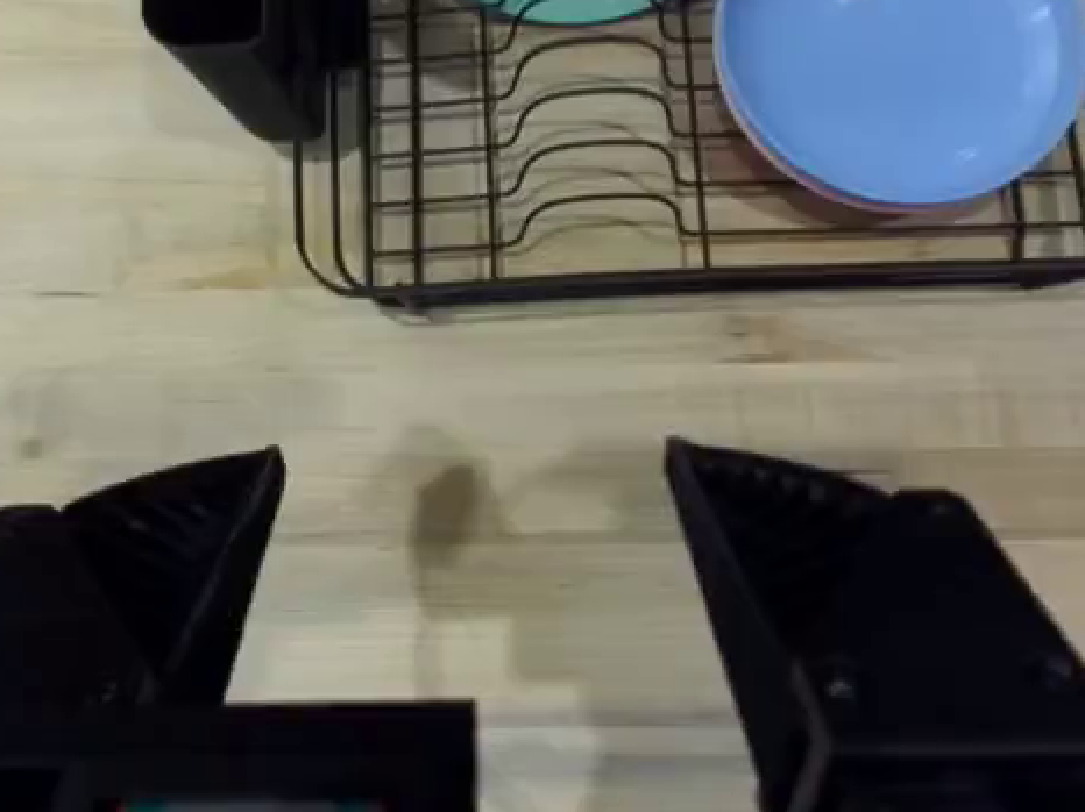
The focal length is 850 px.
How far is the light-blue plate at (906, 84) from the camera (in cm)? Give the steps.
Actual size ≈ 17.0 cm
Opposite edges: (722, 96), (1083, 96)
Size in the image = 1083 − 722 = 361 px
Distance from the camera = focal length × actual size ÷ size in the image = 850 × 17.0 ÷ 361 = 40.0 cm
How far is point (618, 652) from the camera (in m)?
0.423
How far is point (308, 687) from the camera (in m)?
0.427
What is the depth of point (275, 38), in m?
0.355
